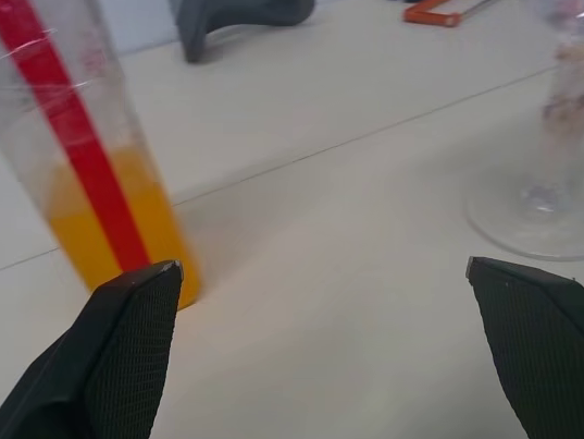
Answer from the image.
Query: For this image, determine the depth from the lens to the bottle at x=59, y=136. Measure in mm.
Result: around 145 millimetres
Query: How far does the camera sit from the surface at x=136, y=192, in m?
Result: around 0.17 metres
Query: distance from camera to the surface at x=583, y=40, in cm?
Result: around 16 centimetres
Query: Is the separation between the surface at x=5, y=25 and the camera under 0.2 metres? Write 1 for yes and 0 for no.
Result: 1
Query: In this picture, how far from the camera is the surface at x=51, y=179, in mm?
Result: around 152 millimetres
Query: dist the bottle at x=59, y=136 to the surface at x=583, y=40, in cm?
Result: around 19 centimetres
